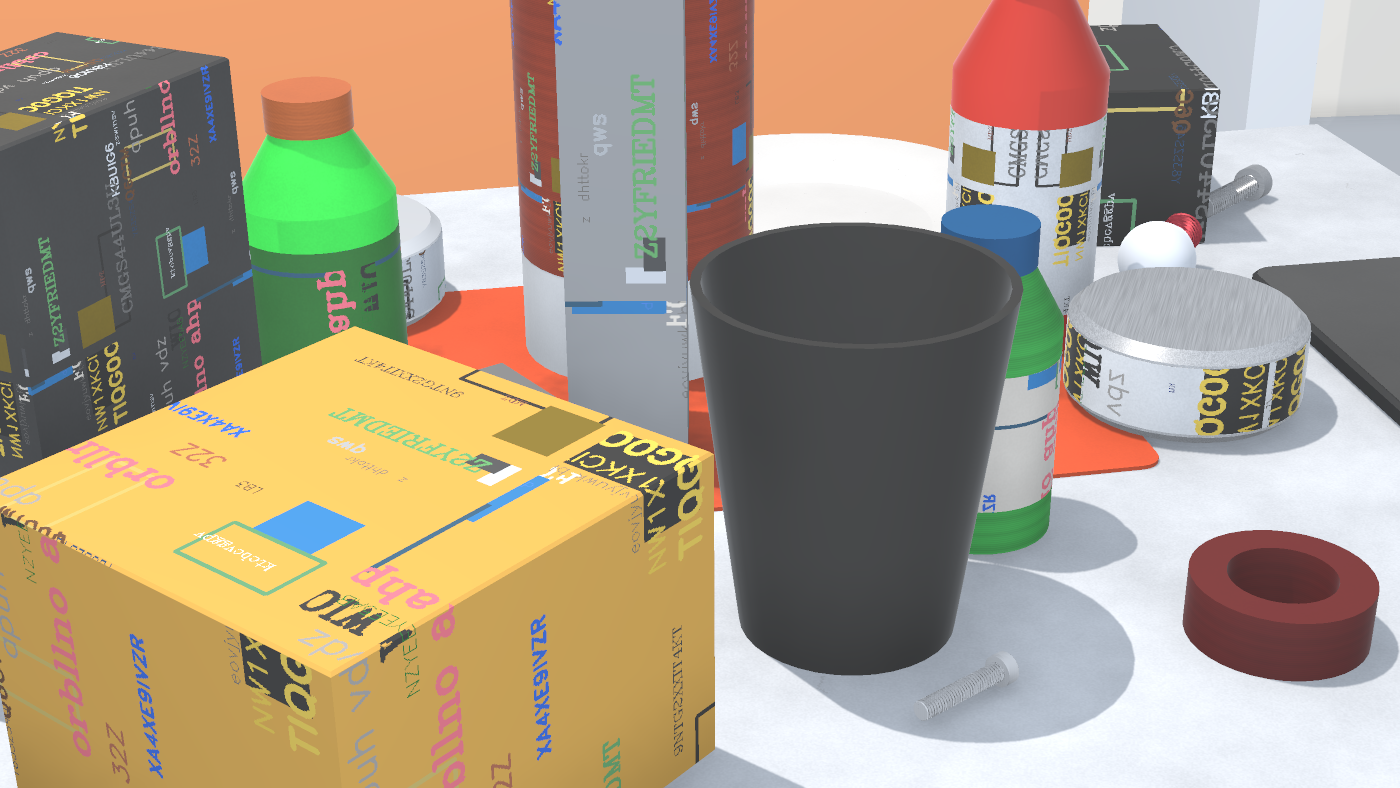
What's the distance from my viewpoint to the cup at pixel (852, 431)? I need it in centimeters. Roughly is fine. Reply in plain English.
That's 54 centimetres.

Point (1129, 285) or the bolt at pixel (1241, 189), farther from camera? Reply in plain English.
The bolt at pixel (1241, 189), it's more distant.

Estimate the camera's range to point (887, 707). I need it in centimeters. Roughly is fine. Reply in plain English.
It's 57 centimetres away.

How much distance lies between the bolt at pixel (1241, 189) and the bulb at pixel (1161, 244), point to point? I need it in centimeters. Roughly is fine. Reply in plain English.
Just about 12 centimetres.

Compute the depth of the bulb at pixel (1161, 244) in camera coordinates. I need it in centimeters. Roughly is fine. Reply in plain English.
The depth is 81 centimetres.

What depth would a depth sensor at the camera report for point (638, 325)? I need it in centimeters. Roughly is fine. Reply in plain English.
Roughly 68 centimetres.

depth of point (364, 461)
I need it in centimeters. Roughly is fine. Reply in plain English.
That's 51 centimetres.

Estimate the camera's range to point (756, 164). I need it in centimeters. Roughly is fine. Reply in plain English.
Approximately 95 centimetres.

